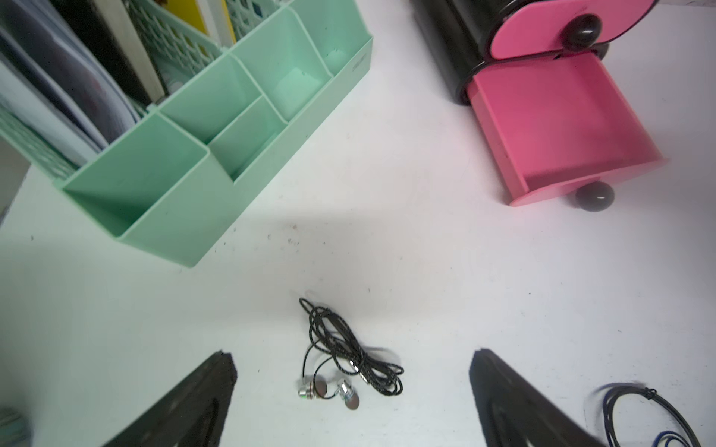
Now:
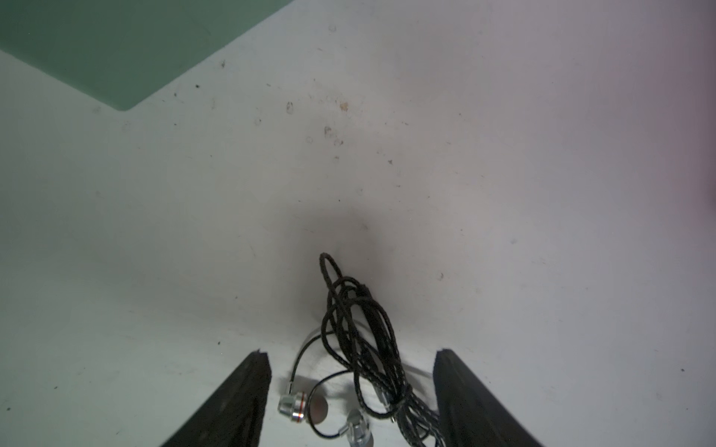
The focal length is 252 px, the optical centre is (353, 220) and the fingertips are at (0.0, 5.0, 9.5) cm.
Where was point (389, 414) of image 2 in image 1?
[358, 371]
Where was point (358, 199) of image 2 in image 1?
[313, 267]
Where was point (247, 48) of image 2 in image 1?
[244, 219]
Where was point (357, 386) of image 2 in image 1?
[337, 363]
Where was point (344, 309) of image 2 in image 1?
[318, 321]
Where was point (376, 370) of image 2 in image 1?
[346, 351]
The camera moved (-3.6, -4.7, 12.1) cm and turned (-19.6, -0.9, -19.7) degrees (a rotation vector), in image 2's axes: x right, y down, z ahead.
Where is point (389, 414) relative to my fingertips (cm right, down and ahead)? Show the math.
In image 1: (358, 371)
Lens distortion: small
Corrected for the turn = (358, 371) rotated by (19.6, 0.9, 19.7) degrees = (330, 266)
Parallax in y = 266 - 414 = -148 px
Pixels from centre = 266 - 220 = 46 px
Depth = (focal length * move down - pixels from centre * move ahead) / parallax = (252 * (-4.7) - 46 * 12.1) / (-148) = (-1184.4 - 556.6) / (-148) = -1741 / (-148) = 11.8 cm
Right of the camera ~ 1.7 cm
Down from the camera ~ 8.5 cm
Offset = (right, down, depth) - fingertips = (1.7, 8.5, 11.8) - (0.0, 5.0, 9.5) = (1.7, 3.5, 2.3) cm
If I closed now, would that point be between the fingertips? no
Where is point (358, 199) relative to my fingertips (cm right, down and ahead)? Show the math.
In image 1: (313, 267)
Lens distortion: small
Corrected for the turn = (313, 267) rotated by (19.6, 0.9, 19.7) degrees = (318, 166)
Parallax in x = 318 - 358 = -40 px
Pixels from centre = 318 - 353 = -35 px
Depth = (focal length * move right - pixels from centre * move ahead) / parallax = (252 * (-3.6) - (-35) * 12.1) / (-40) = (-907.2 - (-423.5)) / (-40) = -483.7 / (-40) = 12.1 cm
Right of the camera = (x - centre x) * depth / focal length = (358 - 353) * 12.1 / 252 = 0.2 cm
Down from the camera = (y - centre y) * depth / focal length = (199 - 220) * 12.1 / 252 = -1.0 cm
Offset = (right, down, depth) - fingertips = (0.2, -1.0, 12.1) - (0.0, 5.0, 9.5) = (0.2, -6.0, 2.6) cm
If I closed now, would that point be between the fingertips? no
